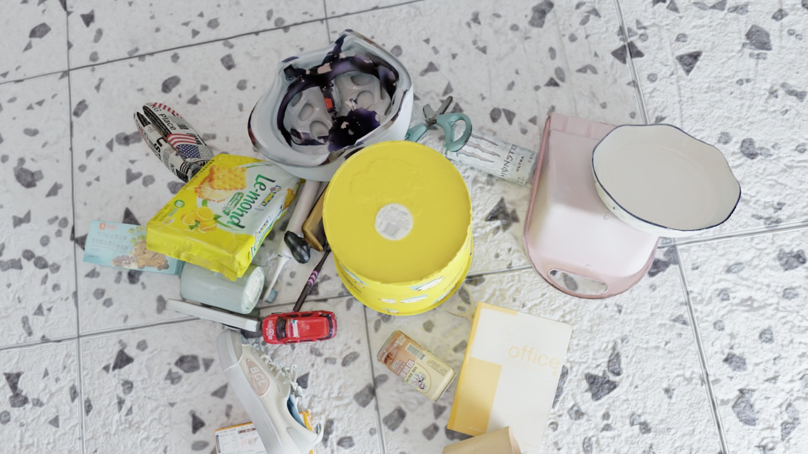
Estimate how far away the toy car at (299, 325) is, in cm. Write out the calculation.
Edges: (261, 329), (336, 323)
Physical size across the line of sight ≈ 12.1 cm
Size in pixels = √((336 - 261)² + (329 - 323)²) = 75 px
Focal length ≈ 580 px
Distance from the camera = focal length × physical size / size in pixels = 580 × 12.1 / 75 = 93.6 cm
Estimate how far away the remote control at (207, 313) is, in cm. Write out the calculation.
Edges: (165, 303), (260, 327)
Physical size across the line of sight ≈ 15.9 cm
Size in pixels = √((260 - 165)² + (327 - 303)²) = 98 px
Distance from the camera = focal length × physical size / size in pixels = 580 × 15.9 / 98 = 94.1 cm
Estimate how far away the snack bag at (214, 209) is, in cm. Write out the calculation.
Edges: (259, 159), (188, 263)
Physical size across the line of sight ≈ 19.9 cm
Size in pixels = √((259 - 188)² + (263 - 159)²) = 126 px
Distance from the camera = focal length × physical size / size in pixels = 580 × 19.9 / 126 = 91.6 cm
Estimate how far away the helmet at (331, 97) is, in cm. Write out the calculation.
Edges: (254, 149), (403, 65)
Physical size across the line of sight ≈ 27.2 cm
Size in pixels = √((403 - 254)² + (149 - 65)²) = 171 px
Distance from the camera = focal length × physical size / size in pixels = 580 × 27.2 / 171 = 92.3 cm
